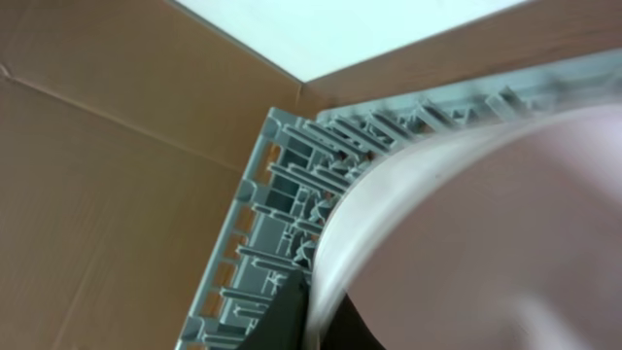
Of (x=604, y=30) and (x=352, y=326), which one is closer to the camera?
(x=352, y=326)

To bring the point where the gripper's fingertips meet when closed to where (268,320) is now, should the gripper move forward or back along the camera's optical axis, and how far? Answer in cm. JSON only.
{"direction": "back", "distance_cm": 3.1}

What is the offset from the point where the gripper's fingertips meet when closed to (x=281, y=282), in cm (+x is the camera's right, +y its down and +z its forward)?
(-4.1, 10.6, 31.8)

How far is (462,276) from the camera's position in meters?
0.112

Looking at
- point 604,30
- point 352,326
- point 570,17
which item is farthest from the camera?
point 570,17

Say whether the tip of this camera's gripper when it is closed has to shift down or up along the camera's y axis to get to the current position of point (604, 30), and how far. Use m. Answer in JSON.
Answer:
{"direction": "up", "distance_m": 0.141}

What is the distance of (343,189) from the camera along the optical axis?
14.77 inches

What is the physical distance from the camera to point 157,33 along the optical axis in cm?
51.0

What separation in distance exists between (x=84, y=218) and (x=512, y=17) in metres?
0.612

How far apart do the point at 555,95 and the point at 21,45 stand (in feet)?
2.022

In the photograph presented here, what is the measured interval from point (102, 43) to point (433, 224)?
0.559 m

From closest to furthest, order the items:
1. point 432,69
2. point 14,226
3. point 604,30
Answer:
point 604,30
point 432,69
point 14,226

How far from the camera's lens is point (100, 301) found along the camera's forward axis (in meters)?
0.498

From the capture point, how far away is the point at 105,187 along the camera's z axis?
1.604ft

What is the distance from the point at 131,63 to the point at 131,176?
17.9 centimetres

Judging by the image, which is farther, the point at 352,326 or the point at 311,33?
the point at 311,33

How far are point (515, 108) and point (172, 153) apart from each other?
49.2cm

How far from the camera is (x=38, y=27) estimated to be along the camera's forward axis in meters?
0.436

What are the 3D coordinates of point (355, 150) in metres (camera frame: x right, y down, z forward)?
(0.050, -0.030, 0.381)

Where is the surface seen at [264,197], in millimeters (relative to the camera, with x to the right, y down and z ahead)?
(-67, 31, 438)

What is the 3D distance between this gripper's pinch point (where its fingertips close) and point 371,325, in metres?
0.034

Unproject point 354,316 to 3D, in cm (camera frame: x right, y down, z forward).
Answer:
(0.9, 2.9, 6.6)

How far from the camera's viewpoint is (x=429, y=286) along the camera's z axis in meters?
0.111

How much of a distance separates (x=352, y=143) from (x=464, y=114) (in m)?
0.137

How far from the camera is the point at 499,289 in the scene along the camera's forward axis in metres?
0.116

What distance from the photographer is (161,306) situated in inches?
21.40

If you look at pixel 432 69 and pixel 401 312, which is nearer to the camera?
pixel 401 312
